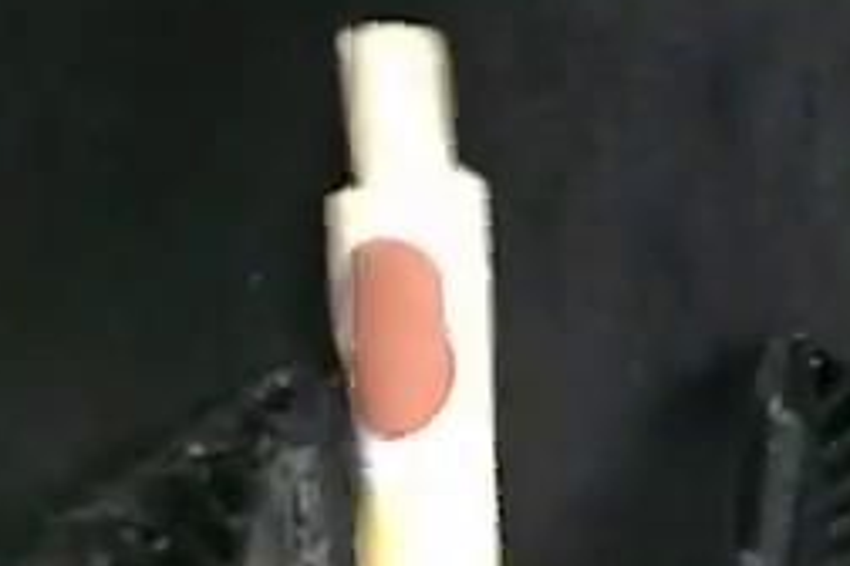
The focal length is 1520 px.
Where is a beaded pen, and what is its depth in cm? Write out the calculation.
Position in the image: (409, 426)
Edges: (360, 531), (498, 527)
Size in the image = sqrt((498 - 360)**2 + (531 - 527)**2) = 138 px
Actual size ~ 1.2 cm
Depth = focal length * actual size / size in the image = 1520 * 1.2 / 138 = 13.2 cm
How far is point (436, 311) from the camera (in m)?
0.13
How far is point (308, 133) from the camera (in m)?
0.13
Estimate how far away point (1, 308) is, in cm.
12.7
